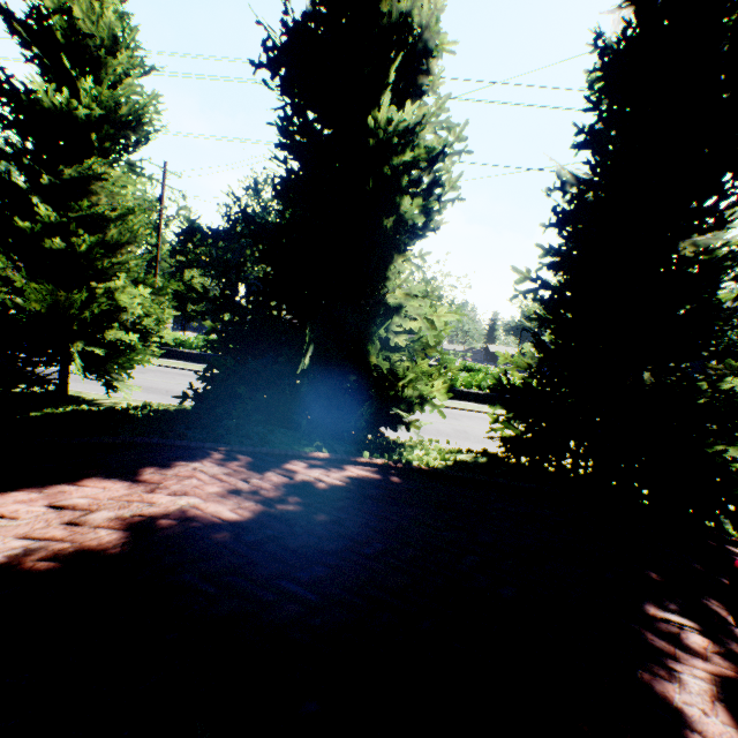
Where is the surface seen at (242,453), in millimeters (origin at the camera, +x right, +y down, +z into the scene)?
(-1579, 1060, 4613)

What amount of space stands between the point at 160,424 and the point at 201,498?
2.25 meters

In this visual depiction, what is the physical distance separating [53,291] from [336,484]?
6.46m

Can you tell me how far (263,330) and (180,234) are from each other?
8589 centimetres

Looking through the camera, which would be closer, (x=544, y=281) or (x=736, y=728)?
(x=736, y=728)

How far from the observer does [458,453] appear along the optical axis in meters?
6.66

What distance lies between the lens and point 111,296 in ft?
24.9

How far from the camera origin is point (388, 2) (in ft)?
18.1

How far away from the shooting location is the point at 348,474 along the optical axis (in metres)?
4.71

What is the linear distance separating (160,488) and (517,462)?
18.4ft

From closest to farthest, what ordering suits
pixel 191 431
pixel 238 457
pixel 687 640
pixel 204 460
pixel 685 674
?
1. pixel 685 674
2. pixel 687 640
3. pixel 204 460
4. pixel 238 457
5. pixel 191 431

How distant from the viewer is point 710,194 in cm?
580

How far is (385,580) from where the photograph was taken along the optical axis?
2.69 meters

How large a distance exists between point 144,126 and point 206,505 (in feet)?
27.5

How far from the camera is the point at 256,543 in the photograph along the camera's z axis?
2764 millimetres

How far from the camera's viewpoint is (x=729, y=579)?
2730 mm

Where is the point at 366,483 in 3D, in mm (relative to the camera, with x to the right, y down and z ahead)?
(-35, 1409, 4531)

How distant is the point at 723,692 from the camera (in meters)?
2.36

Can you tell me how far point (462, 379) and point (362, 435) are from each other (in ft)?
67.1

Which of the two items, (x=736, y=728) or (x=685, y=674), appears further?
(x=685, y=674)

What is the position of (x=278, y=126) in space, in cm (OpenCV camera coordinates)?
(-183, -490, 744)

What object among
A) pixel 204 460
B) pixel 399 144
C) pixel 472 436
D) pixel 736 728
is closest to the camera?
pixel 736 728

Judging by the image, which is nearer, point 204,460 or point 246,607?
point 246,607
